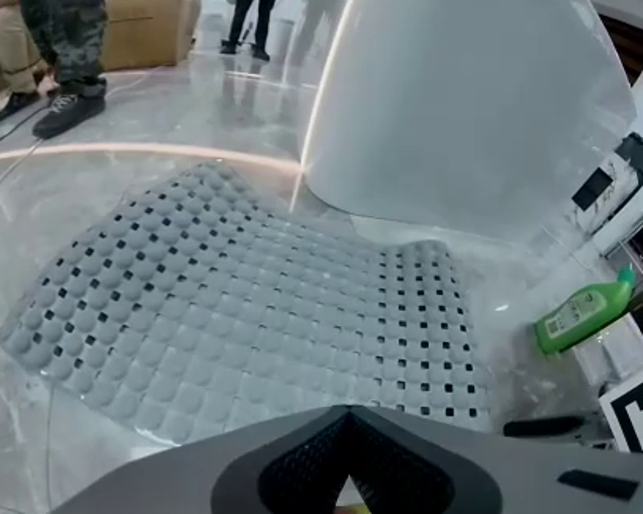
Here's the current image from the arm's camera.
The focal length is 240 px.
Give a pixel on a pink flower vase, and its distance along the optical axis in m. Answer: Not in this picture.
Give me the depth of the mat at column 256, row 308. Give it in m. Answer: Approximately 0.271 m.
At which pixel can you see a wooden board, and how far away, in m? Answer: No wooden board visible.
